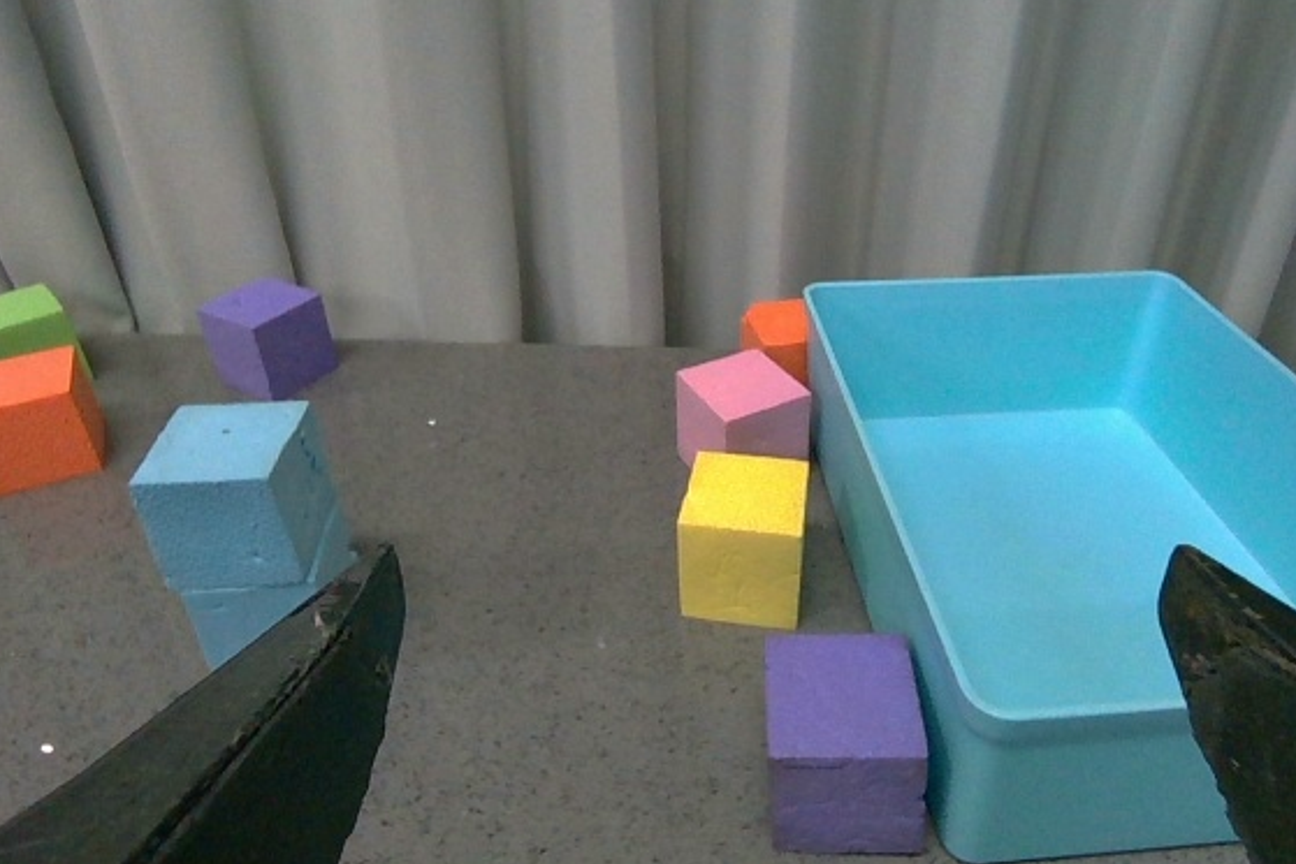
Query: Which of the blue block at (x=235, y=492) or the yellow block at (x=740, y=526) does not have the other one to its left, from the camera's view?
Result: the blue block
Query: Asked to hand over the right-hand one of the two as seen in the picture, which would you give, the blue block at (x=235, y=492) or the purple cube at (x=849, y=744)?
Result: the purple cube
